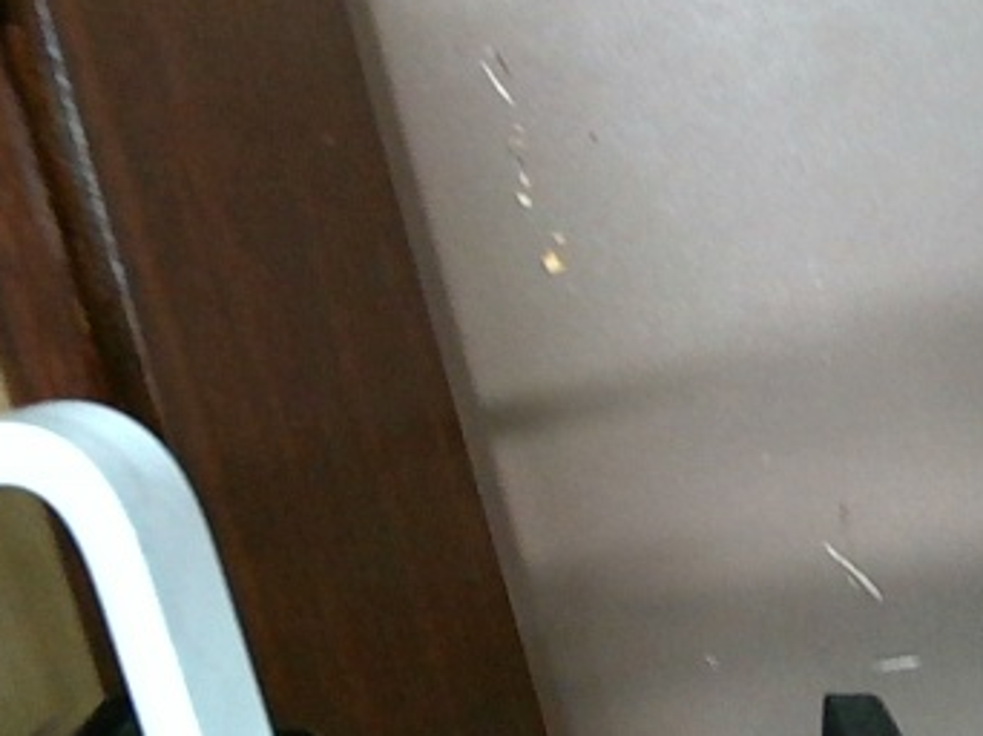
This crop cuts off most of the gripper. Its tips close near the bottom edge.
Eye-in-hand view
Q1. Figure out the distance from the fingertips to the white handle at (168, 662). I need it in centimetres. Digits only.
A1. 5.7

